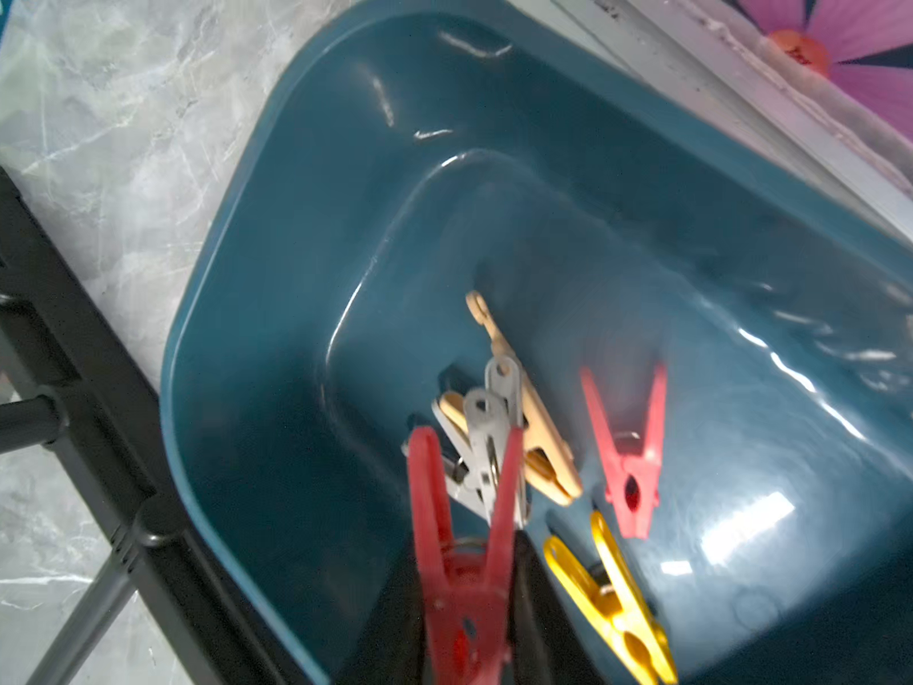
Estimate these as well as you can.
(1) If I tell the robot to shift its gripper leftward in the camera frame, will that help it reach the yellow clothespin seen at column 613, row 607?
Solution: No.
(2) Hand placement for shoving the yellow clothespin seen at column 613, row 607 toward the gripper: left or right side of it, from the camera's view?
Solution: Right.
